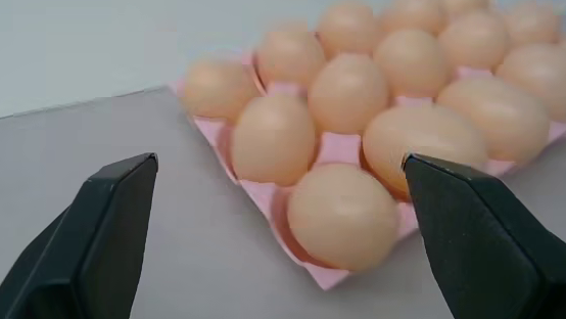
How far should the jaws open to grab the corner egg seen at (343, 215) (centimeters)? 4.4
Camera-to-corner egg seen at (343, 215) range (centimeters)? 15.0
